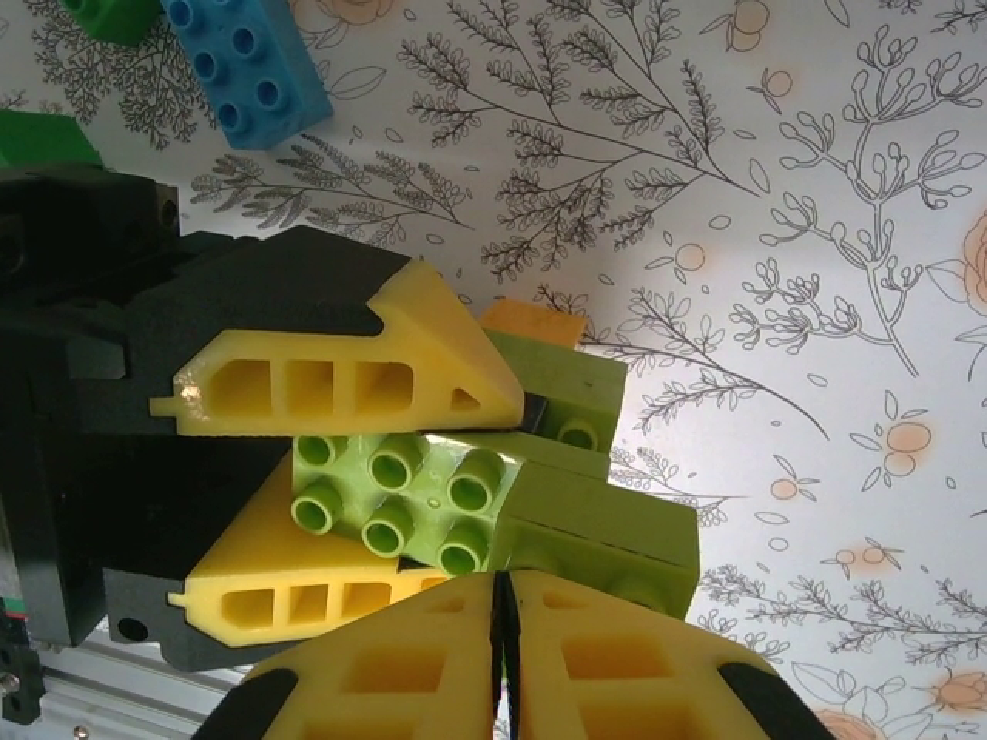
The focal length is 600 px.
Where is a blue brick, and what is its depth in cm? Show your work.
Location: (249, 63)
Edge pixels: (199, 82), (299, 32)
Size in the image = √((299 - 199)² + (82 - 32)²) = 112 px
Physical size ≈ 3.6 cm
Distance = focal length · physical size / size in the image = 600 · 3.6 / 112 = 19.3 cm
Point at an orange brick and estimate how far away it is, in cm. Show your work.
Location: (532, 322)
Edge pixels: (486, 311), (583, 332)
Size in the image = √((583 - 486)² + (332 - 311)²) = 99 px
Physical size ≈ 3.2 cm
Distance = focal length · physical size / size in the image = 600 · 3.2 / 99 = 19.4 cm
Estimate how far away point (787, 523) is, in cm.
21.6
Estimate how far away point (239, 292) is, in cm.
9.7
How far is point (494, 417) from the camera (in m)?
0.12
